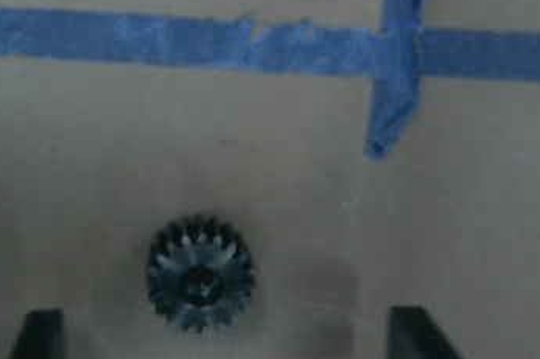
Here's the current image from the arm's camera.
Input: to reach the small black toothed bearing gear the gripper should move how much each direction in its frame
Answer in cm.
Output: 0.6 left / 2.0 up / 1.1 back
